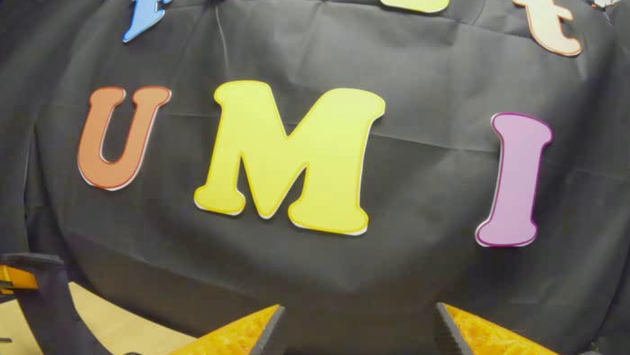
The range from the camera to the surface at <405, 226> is 53 cm.
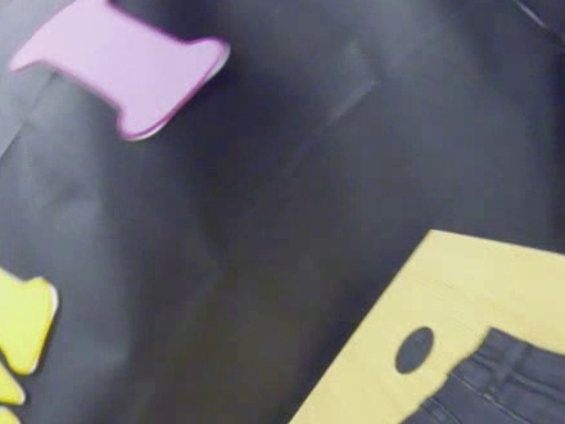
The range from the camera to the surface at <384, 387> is 35 cm.
